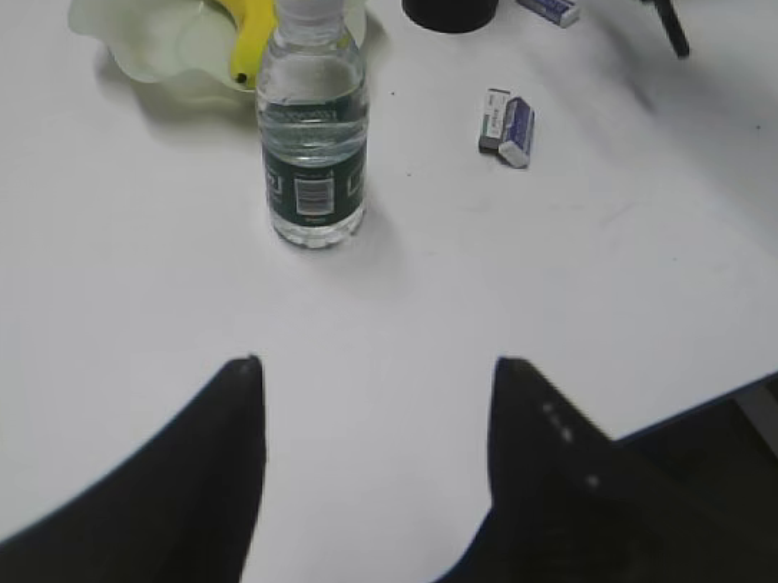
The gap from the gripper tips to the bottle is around 23 centimetres.
